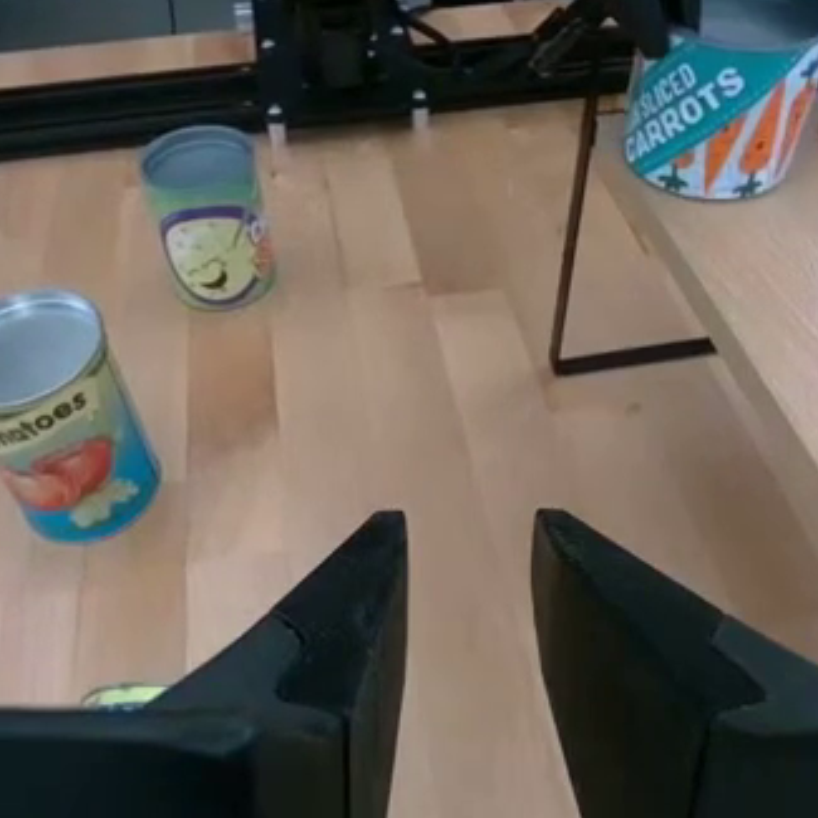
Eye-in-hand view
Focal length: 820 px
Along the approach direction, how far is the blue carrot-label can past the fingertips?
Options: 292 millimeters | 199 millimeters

199 millimeters

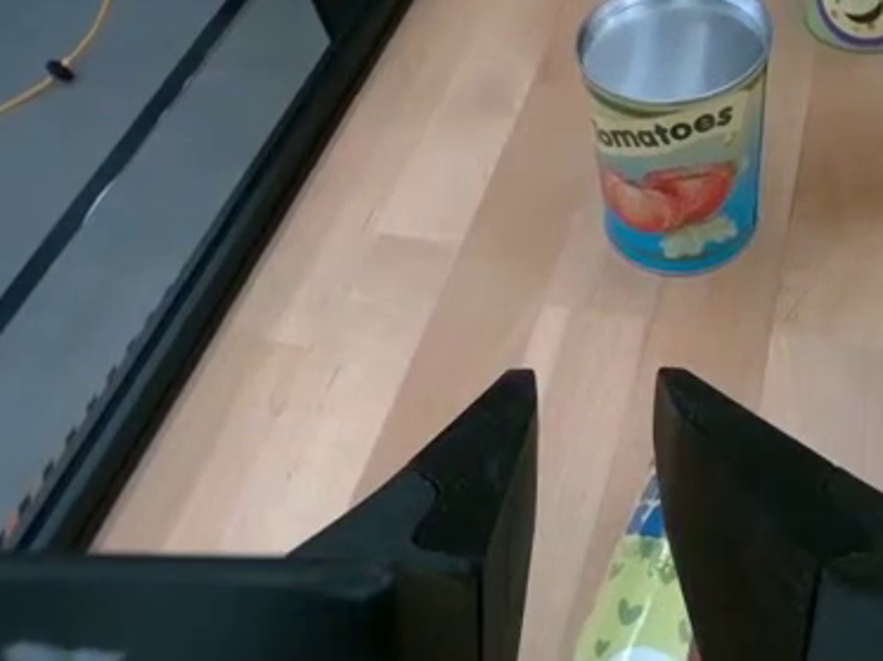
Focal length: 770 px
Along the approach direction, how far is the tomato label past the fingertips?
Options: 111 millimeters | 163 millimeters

163 millimeters

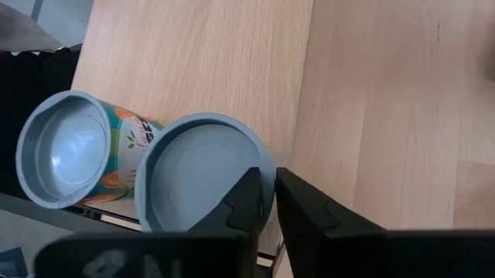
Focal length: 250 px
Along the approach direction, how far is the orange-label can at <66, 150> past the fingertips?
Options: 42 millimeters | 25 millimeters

25 millimeters

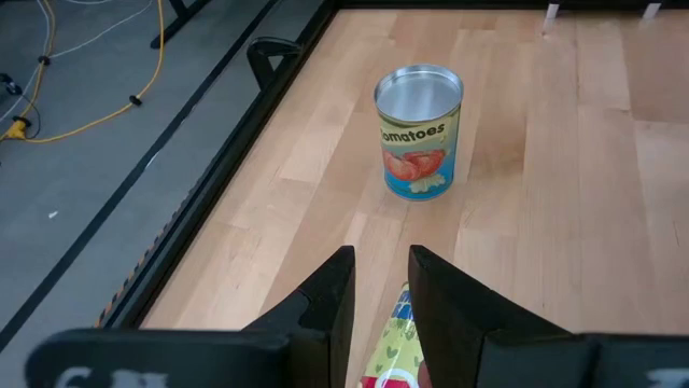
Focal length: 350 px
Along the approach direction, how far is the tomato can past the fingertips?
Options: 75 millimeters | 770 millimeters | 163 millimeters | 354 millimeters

163 millimeters

